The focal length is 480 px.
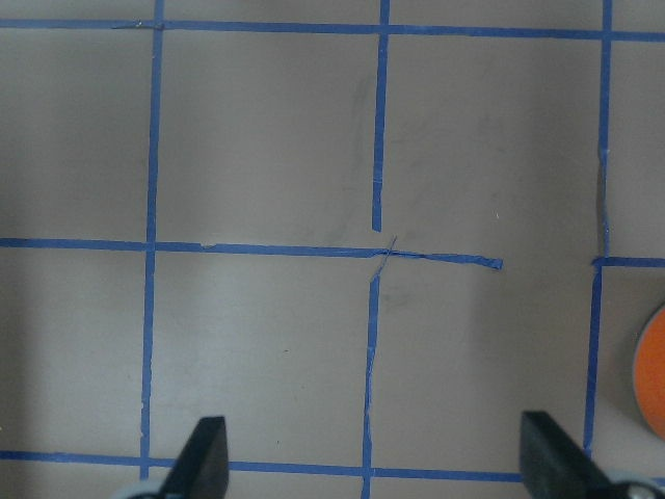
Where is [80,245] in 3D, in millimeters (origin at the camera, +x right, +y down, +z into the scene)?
(-277, -6, 526)

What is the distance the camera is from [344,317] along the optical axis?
20.55 inches

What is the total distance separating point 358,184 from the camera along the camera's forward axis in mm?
517

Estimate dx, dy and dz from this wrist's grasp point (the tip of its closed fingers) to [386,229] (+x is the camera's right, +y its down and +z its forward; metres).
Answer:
(0.044, -0.081, 0.357)

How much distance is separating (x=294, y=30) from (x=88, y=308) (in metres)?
0.37

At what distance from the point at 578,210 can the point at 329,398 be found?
13.15 inches

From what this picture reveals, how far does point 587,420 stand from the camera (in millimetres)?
520

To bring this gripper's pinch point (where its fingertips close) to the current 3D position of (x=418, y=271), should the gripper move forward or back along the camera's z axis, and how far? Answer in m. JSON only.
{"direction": "forward", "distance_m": 0.358}

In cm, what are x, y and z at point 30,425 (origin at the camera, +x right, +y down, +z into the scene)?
(-33.8, 19.4, 53.4)

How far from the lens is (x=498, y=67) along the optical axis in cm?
50.9

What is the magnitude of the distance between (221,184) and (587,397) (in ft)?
1.50

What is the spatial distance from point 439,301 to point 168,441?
33.3 centimetres

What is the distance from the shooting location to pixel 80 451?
1.752ft

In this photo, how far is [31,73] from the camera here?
0.52 m

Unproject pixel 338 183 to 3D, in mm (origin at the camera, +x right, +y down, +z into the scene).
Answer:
(5, -73, 517)

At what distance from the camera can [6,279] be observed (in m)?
0.53

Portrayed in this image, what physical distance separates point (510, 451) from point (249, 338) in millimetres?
309

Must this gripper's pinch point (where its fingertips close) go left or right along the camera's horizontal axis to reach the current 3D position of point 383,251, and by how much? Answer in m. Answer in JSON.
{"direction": "right", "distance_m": 0.042}

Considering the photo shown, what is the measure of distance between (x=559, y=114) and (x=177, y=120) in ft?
1.34

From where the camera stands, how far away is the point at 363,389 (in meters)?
0.52

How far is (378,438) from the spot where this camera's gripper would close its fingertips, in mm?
395

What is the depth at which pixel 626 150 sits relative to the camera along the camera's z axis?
0.51m
